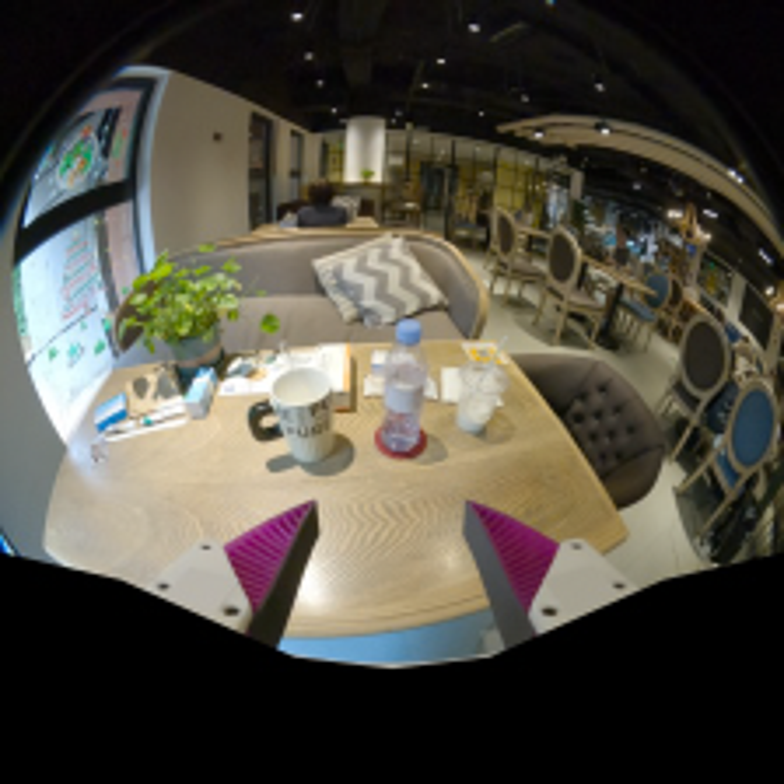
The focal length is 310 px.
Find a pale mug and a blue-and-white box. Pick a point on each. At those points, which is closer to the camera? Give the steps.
Pale mug: pixel (306, 421), depth ≈ 40.4 cm
Blue-and-white box: pixel (201, 397), depth ≈ 51.5 cm
Compare the depths: 40.4 < 51.5
Closer to the camera: pale mug
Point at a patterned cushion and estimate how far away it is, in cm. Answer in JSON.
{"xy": [386, 285], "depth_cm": 131.4}
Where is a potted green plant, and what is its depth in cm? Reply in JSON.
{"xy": [176, 306], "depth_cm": 48.2}
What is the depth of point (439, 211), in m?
5.430
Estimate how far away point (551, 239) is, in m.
2.099
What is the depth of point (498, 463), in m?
0.493
